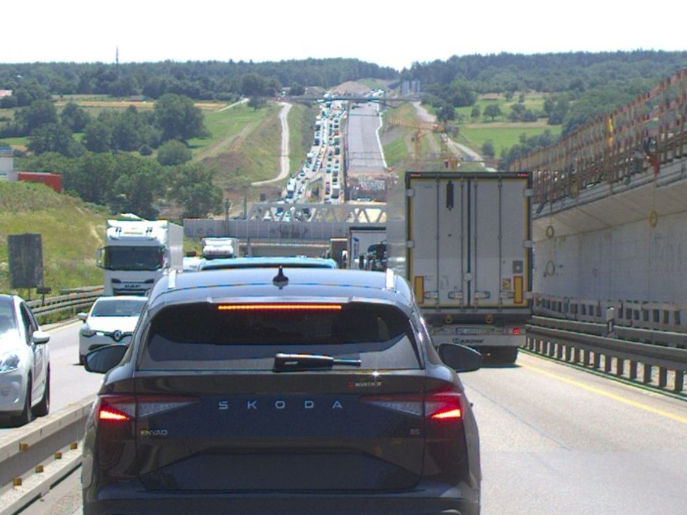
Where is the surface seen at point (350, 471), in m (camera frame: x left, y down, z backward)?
(-0.03, 0.90, -11.00)

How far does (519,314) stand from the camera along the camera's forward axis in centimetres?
5337

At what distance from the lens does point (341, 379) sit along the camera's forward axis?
11024 mm

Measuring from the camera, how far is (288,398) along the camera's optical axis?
10.9 meters

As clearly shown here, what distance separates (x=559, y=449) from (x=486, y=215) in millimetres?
28593

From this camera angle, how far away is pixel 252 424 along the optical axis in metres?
11.0

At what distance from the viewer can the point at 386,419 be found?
10986mm

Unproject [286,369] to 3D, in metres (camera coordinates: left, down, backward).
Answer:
(0.24, 0.47, -11.00)

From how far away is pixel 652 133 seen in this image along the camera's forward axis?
67.9m

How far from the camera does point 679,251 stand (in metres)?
72.4

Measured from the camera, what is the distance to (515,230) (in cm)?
5330

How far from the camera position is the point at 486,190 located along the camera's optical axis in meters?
53.3

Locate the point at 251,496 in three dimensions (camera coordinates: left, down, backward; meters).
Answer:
(0.39, 1.00, -10.97)

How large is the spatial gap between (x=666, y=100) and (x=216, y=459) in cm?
5515
